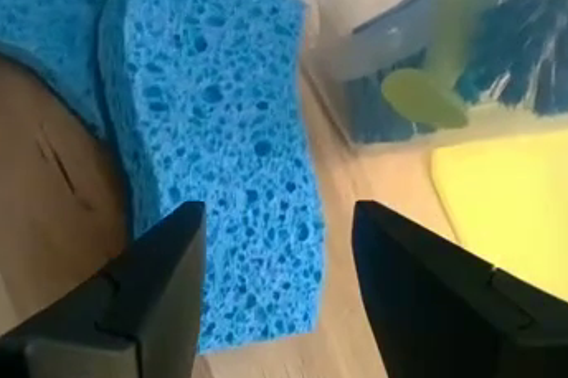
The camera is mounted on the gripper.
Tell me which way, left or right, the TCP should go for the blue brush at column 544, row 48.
right

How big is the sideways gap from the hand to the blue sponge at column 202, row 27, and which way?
2.0 centimetres to the left

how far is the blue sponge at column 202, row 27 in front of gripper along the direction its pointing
4.9 centimetres

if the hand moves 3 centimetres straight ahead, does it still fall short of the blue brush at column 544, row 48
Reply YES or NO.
YES

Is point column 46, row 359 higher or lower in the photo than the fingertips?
lower

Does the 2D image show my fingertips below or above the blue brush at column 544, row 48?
below

